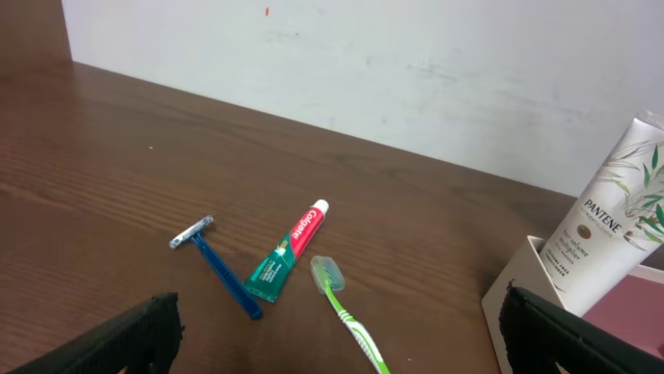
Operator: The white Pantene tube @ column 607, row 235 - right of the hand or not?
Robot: yes
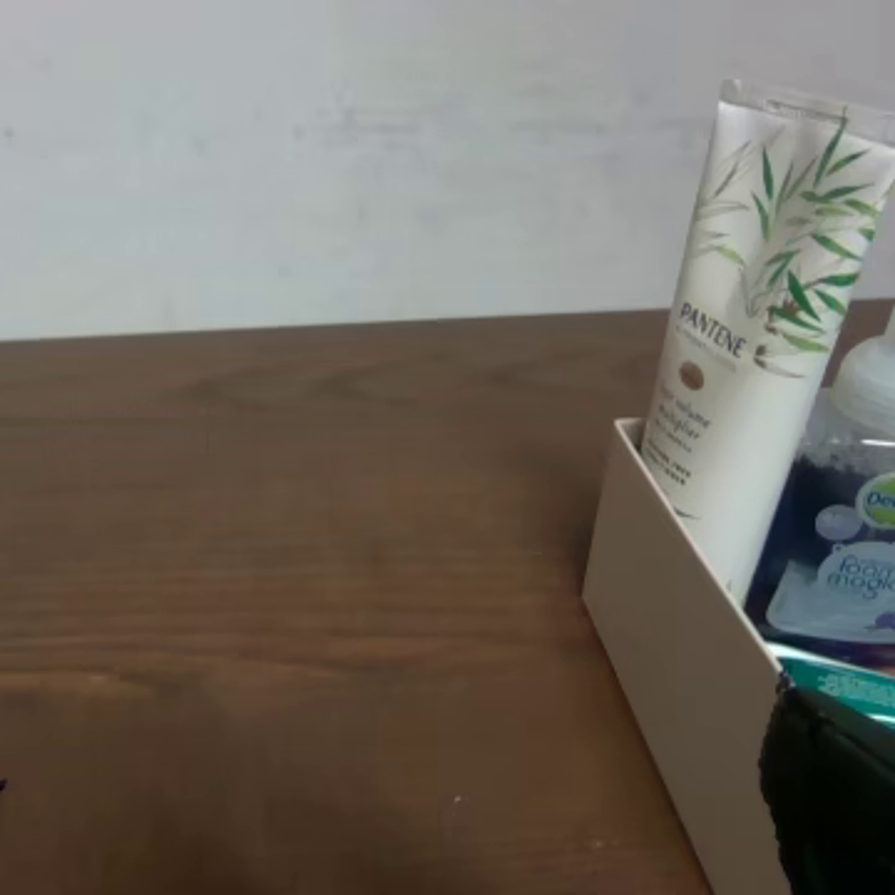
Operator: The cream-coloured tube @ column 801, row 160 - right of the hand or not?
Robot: yes
